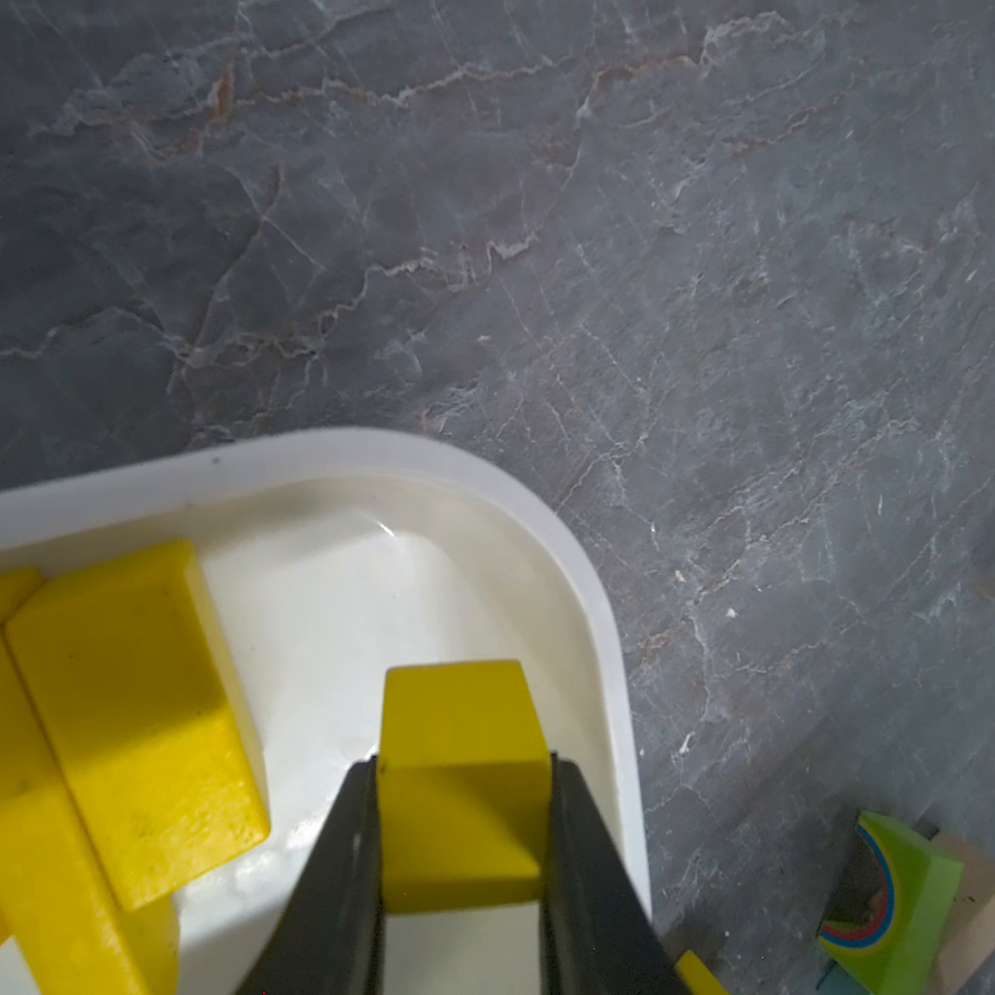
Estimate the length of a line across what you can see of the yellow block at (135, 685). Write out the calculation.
Real span ≈ 5.9 cm
Edge pixels: (90, 569), (207, 870)
Apparent span = √((207 − 90)² + (870 − 569)²) = 323 px
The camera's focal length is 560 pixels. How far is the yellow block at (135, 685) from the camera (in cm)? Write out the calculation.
Depth = focal length × real span / apparent span = 560 × 5.9 / 323 = 10.2 cm
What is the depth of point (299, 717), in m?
0.141
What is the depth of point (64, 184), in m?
0.113
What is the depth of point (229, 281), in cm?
12.6
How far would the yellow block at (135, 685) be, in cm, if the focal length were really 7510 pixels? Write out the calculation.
Depth = focal length × real span / apparent span = 7510 × 5.9 / 323 = 137.2 cm
